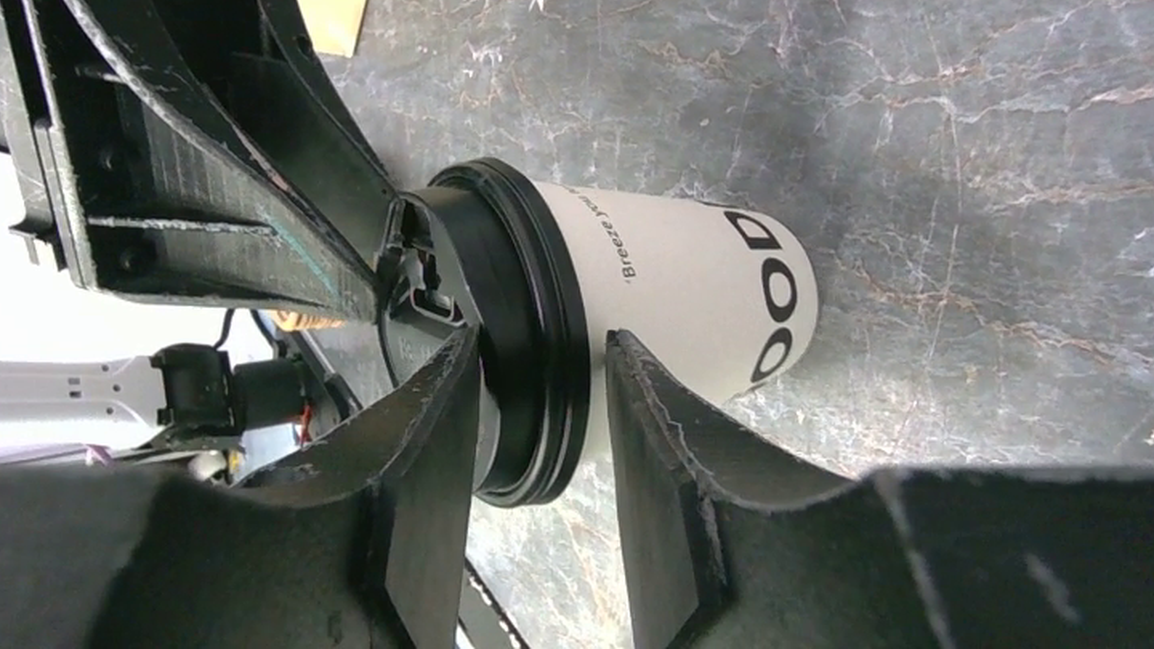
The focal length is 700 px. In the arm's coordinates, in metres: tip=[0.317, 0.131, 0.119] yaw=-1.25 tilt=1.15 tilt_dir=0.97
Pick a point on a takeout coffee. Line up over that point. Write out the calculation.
Takeout coffee: at (677, 300)
Spot straight below the gripper: (548, 343)
Offset right in the image ≈ 0.000 m
Offset up in the image ≈ 0.006 m
Image right, in the arm's axes = (cos(yaw), sin(yaw)) = (cos(-1.25), sin(-1.25)) = (0.315, -0.949)
Image up, in the arm's axes = (-sin(yaw), cos(yaw)) = (0.949, 0.315)
Move = offset right * image right + offset up * image up = 0.000 * (0.315, -0.949) + 0.006 * (0.949, 0.315) = (0.006, 0.002) m
Goal = tip + move = (0.317, 0.131) + (0.006, 0.002) = (0.323, 0.133) m
Distance to move = sqrt(0.006^2 + 0.002^2) = 0.006 m
Lined up before moving (within 0.02 m)? 0.006 < 0.02, so yes
